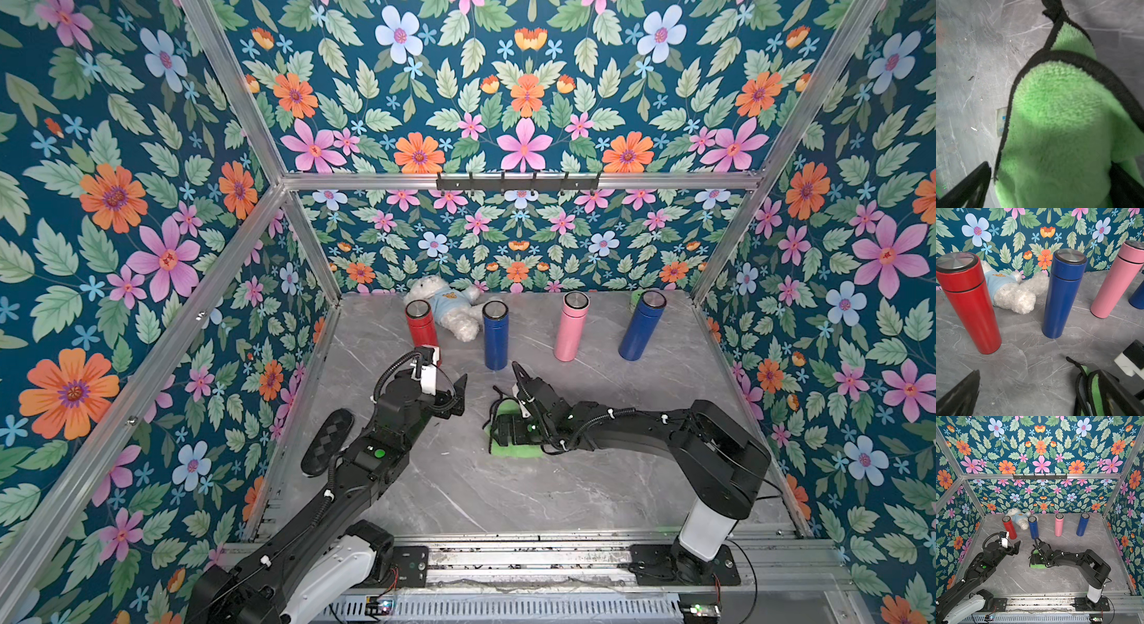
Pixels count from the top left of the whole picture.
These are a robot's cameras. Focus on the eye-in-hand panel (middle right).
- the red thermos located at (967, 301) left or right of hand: left
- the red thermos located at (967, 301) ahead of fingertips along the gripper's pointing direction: 11.7cm
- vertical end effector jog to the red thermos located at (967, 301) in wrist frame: up 1.0cm
